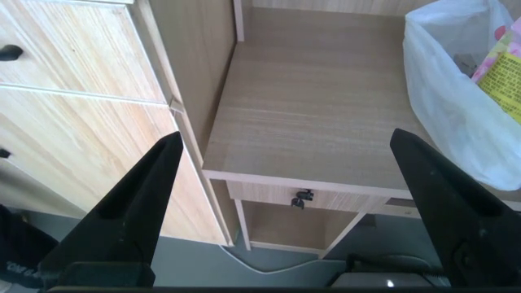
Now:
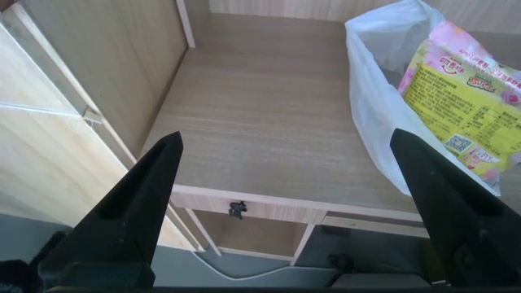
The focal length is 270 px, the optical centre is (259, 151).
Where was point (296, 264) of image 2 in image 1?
[325, 257]
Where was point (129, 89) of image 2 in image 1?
[199, 81]
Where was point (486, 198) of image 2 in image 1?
on the gripper
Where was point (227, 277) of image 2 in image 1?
[256, 270]
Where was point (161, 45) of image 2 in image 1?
[220, 38]
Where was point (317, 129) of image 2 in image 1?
[377, 119]
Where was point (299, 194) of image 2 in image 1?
[371, 182]
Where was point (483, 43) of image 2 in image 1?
out of view
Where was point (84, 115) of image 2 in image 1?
[170, 104]
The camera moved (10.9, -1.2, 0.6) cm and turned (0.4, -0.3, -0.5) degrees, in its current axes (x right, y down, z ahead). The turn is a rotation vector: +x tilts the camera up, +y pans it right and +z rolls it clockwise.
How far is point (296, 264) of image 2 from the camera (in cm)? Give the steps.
In image 1: (325, 257)
Lens distortion: small
With the camera's turn undone = (325, 257) rotated by (-0.4, 0.3, 0.5) degrees = (326, 260)
Parallax in x = 326 − 296 = 30 px
Pixels from centre = 326 − 259 = 67 px
Depth = (focal length × move right − pixels from centre × move ahead) ÷ parallax = (270 × 10.9 − 67 × 0.6) ÷ 30 = (2943 − 40.2) ÷ 30 = 2902.8 ÷ 30 = 96.8 cm
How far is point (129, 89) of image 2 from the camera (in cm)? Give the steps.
In image 1: (199, 81)
Lens distortion: small
With the camera's turn undone = (199, 81) rotated by (-0.4, 0.3, 0.5) degrees = (201, 83)
Parallax in x = 201 − 129 = 72 px
Pixels from centre = 201 − 259 = -58 px
Depth = (focal length × move right − pixels from centre × move ahead) ÷ parallax = (270 × 10.9 − (-58) × 0.6) ÷ 72 = (2943 − (-34.8)) ÷ 72 = 2977.8 ÷ 72 = 41.4 cm
